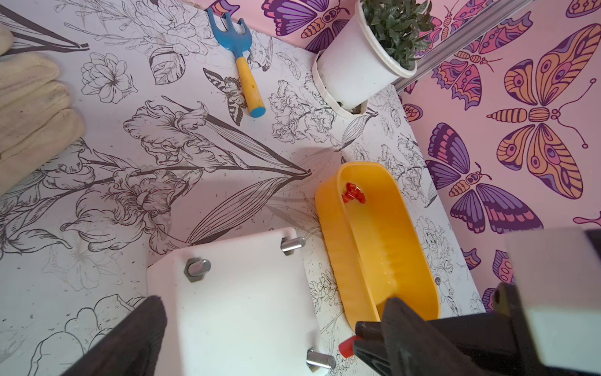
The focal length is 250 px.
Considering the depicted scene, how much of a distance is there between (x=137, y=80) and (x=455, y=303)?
2.320ft

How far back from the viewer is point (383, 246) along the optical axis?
479 millimetres

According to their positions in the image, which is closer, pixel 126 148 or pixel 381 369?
pixel 381 369

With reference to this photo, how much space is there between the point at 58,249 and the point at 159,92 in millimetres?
195

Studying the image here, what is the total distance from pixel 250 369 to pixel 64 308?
0.162 meters

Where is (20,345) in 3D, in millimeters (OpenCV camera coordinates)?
(-207, 109, 168)

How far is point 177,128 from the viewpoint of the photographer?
29.6cm

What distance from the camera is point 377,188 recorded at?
478 millimetres

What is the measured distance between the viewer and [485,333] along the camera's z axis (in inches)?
5.69

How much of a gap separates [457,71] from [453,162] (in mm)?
240

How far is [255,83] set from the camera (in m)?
0.379

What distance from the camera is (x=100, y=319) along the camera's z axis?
201 mm

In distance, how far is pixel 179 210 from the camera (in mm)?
269

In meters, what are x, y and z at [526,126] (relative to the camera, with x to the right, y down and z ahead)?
(0.528, -0.138, 0.630)

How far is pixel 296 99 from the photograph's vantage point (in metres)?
0.467

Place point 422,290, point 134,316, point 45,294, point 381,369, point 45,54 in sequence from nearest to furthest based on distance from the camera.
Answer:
1. point 134,316
2. point 381,369
3. point 45,294
4. point 45,54
5. point 422,290

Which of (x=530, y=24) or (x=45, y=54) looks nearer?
(x=45, y=54)

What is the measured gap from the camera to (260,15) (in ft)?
1.531

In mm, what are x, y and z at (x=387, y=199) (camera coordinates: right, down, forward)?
(155, 17, 471)

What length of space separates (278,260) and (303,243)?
0.087 ft

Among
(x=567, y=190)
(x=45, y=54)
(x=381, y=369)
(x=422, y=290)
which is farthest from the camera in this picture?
(x=567, y=190)

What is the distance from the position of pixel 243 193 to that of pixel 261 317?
17.5cm
